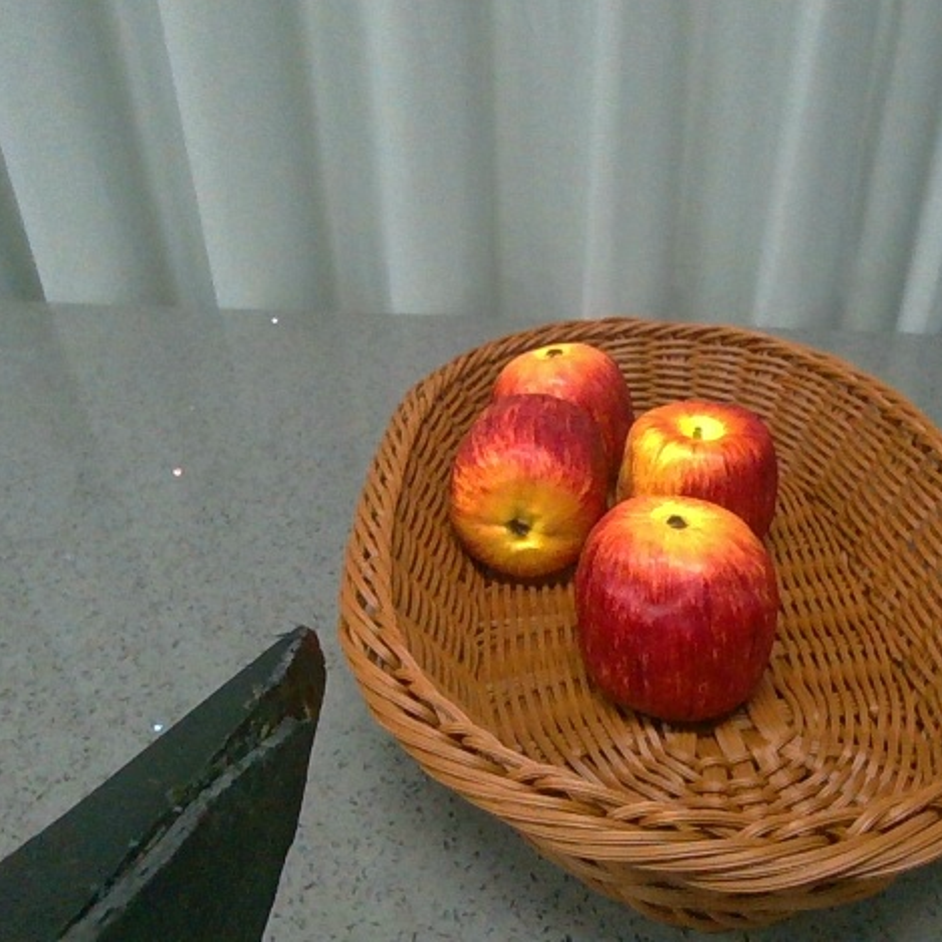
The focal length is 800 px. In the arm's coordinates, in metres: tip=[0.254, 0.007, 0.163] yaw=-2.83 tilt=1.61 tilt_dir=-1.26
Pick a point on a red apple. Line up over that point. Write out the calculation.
Red apple: pixel (675, 579)
Spot straight below the gripper: below the picture
Offset right in the picture ≈ 0.025 m
Offset up in the picture ≈ 0.122 m
Picture right, in the arm's axes = (cos(yaw), sin(yaw)) = (cos(-2.83), sin(-2.83)) = (-0.952, -0.307)
Picture up, in the arm's axes = (-sin(yaw), cos(yaw)) = (0.307, -0.952)
Move = offset right × picture right + offset up × picture up = 0.025 × (-0.952, -0.307) + 0.122 × (0.307, -0.952) = (0.014, -0.124) m
Target = tip + move = (0.254, 0.007) + (0.014, -0.124) = (0.268, -0.117) m
Distance to move = √(0.014² + (-0.124)²) = 0.125 m
Already lined up (within 0.02 m)? 0.125 ≥ 0.02, so no
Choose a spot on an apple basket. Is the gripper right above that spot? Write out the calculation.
Apple basket: pixel (852, 776)
Spot straight below the gripper: below the picture
Offset right in the picture ≈ 0.081 m
Offset up in the picture ≈ 0.095 m
Picture right, in the arm's axes = (cos(yaw), sin(yaw)) = (cos(-2.83), sin(-2.83)) = (-0.952, -0.307)
Picture up, in the arm's axes = (-sin(yaw), cos(yaw)) = (0.307, -0.952)
Move = offset right × picture right + offset up × picture up = 0.081 × (-0.952, -0.307) + 0.095 × (0.307, -0.952) = (-0.048, -0.115) m
Target = tip + move = (0.254, 0.007) + (-0.048, -0.115) = (0.206, -0.108) m
Distance to move = √((-0.048)² + (-0.115)²) = 0.125 m
Lined up (within 0.02 m)? 0.125 ≥ 0.02, so no
